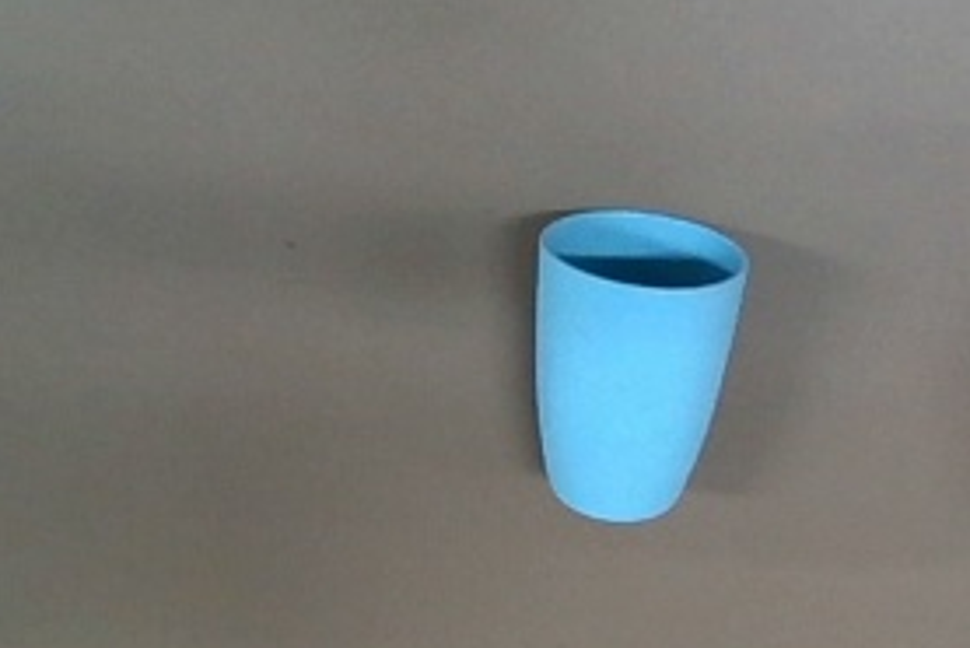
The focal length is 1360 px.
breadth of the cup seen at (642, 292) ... 0.07 meters.
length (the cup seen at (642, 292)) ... 0.12 meters.
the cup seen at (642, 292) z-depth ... 0.48 meters.
